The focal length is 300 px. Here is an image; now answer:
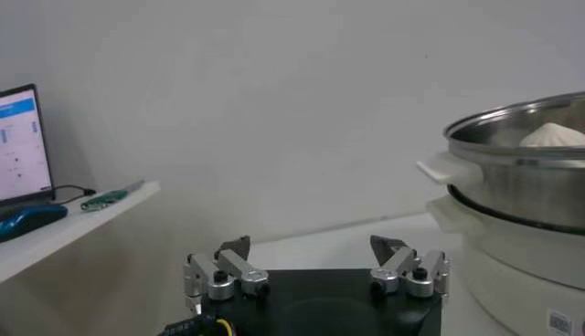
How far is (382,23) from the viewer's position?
58.0 centimetres

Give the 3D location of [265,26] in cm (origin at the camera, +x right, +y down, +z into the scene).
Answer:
(-6.1, -29.2, 60.6)

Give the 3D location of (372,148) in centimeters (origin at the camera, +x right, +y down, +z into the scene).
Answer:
(16.4, -4.8, 64.1)

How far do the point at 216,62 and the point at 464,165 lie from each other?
0.523 m

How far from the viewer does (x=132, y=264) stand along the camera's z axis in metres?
0.772

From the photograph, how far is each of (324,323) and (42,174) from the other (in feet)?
2.512

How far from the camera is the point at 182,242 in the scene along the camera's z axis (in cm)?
74.4

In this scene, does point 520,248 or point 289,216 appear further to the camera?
point 289,216

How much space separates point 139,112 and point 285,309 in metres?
0.669

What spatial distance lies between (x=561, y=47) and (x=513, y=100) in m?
0.118

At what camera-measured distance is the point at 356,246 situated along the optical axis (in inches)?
23.37

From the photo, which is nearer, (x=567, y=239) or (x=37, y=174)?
(x=567, y=239)

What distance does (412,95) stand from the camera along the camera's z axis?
0.606m

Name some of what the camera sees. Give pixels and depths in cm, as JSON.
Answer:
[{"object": "steamer", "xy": [521, 173], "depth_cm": 25.7}]

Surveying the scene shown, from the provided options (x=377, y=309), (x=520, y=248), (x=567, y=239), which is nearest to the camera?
(x=377, y=309)

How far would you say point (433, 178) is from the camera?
0.315 metres

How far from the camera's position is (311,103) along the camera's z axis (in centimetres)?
63.2

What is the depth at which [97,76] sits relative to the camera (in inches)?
26.40
